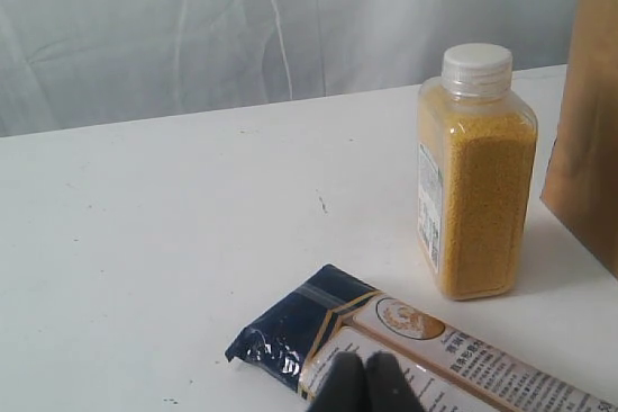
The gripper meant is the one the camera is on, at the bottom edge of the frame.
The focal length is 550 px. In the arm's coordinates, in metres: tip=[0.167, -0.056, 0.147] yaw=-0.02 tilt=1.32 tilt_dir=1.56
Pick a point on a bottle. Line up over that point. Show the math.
Bottle: pixel (475, 170)
Going straight down, the gripper lands: below the image
Offset right in the image ~ 0.064 m
Offset up in the image ~ 0.198 m
Image right, in the arm's axes = (cos(yaw), sin(yaw)) = (cos(-0.02), sin(-0.02)) = (1.000, -0.020)
Image up, in the arm's axes = (-sin(yaw), cos(yaw)) = (0.020, 1.000)
Move = offset right * image right + offset up * image up = 0.064 * (1.000, -0.020) + 0.198 * (0.020, 1.000) = (0.068, 0.197) m
Target = tip + move = (0.167, -0.056) + (0.068, 0.197) = (0.235, 0.141) m
Length of the move = sqrt(0.068**2 + 0.197**2) = 0.208 m
Already lined up (within 0.02 m)? 0.208 >= 0.02, so no
